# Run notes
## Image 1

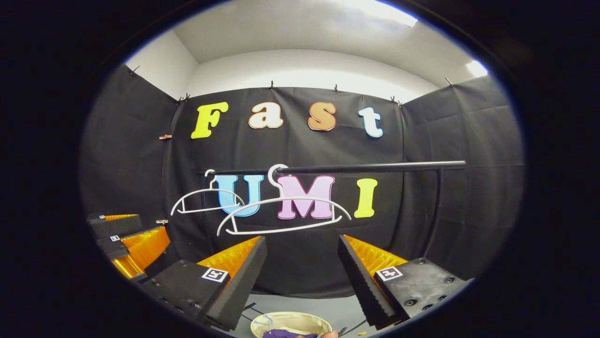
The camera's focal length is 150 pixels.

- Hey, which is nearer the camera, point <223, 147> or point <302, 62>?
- Point <223, 147>.
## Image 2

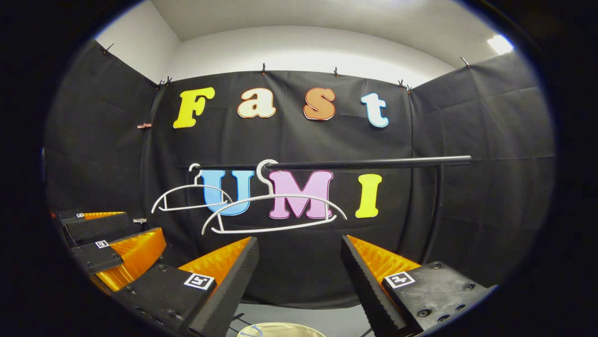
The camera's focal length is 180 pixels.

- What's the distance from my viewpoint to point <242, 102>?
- Approx. 938 millimetres.
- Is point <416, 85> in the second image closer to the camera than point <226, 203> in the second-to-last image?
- Nope.
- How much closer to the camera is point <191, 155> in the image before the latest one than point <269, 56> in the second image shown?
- 275 millimetres.
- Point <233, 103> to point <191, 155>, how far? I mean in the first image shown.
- Approx. 511 millimetres.
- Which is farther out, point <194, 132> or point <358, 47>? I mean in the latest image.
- Point <358, 47>.
